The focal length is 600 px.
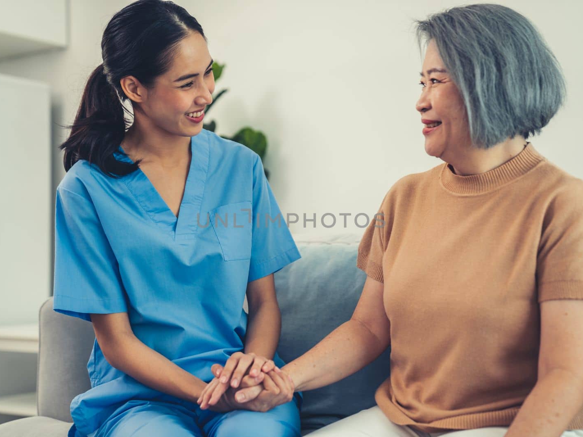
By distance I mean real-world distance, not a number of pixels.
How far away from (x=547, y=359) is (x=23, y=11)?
3.05 metres

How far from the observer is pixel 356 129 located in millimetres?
2495

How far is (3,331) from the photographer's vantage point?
221cm

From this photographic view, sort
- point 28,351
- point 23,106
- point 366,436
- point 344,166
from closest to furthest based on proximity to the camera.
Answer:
point 366,436 → point 28,351 → point 344,166 → point 23,106

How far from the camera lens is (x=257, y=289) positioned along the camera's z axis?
4.22 feet

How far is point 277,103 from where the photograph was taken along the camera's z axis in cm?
270

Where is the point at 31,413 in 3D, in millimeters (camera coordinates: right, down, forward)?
(-960, 719, 2200)

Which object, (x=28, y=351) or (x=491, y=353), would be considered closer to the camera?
(x=491, y=353)

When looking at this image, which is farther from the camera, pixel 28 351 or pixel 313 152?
pixel 313 152

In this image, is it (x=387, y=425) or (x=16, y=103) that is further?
(x=16, y=103)

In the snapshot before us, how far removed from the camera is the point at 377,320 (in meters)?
1.16

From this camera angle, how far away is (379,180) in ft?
8.01

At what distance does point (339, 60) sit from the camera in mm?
2522

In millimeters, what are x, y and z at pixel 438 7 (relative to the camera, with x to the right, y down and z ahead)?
(558, -802, 2263)

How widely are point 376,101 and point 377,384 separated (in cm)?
143

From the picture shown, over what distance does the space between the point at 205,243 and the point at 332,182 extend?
144 cm

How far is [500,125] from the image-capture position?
38.5 inches

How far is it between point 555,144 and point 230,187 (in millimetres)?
1350

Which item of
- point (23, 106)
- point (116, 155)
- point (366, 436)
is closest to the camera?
point (366, 436)

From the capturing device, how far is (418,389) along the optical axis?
1032 millimetres

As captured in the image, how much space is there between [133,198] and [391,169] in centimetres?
143

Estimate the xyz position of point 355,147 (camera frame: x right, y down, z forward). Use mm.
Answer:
(268, -297, 2501)

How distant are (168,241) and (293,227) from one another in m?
1.58
